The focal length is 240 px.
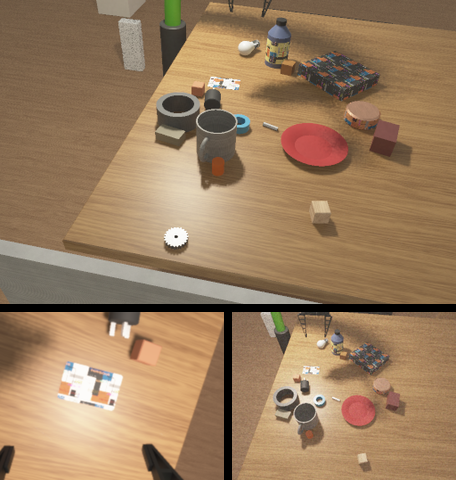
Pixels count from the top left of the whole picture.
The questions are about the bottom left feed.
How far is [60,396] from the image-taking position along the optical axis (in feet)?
1.076

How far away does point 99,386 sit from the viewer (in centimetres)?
34.3

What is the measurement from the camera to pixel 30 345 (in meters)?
0.303

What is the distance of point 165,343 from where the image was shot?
1.188ft

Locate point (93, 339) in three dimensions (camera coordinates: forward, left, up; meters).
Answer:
(0.327, 0.027, 0.081)

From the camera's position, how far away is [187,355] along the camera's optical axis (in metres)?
0.377

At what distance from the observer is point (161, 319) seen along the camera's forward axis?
35.3 centimetres

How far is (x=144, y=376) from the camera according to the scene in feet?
1.188

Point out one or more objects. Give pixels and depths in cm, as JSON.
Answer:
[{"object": "card", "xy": [90, 386], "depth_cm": 33.8}, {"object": "block", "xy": [145, 352], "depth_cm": 32.4}]

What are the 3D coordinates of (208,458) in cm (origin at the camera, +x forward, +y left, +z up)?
(128.8, -47.2, -30.5)

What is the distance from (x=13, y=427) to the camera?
31.7 centimetres
